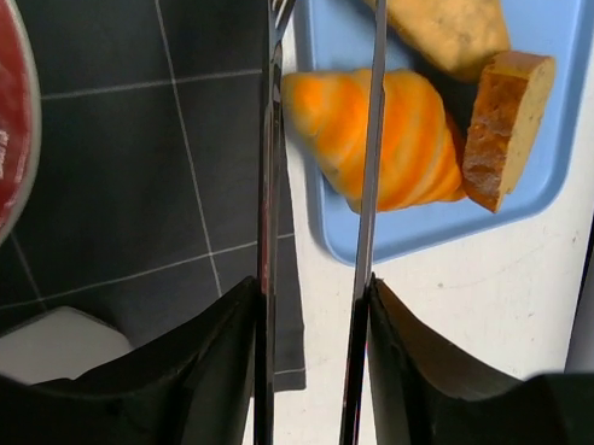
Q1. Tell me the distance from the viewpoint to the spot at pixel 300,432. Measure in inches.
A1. About 14.3 in.

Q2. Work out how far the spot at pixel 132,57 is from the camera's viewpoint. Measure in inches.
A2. It's roughly 9.0 in from the lens.

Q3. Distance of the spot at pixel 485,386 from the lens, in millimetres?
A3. Somewhere near 38 mm.

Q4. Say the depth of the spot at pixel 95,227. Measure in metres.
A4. Maybe 0.248 m.

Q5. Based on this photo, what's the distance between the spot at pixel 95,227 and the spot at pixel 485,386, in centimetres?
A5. About 24.1 cm, straight-line.

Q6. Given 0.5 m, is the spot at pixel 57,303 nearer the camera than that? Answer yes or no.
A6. yes

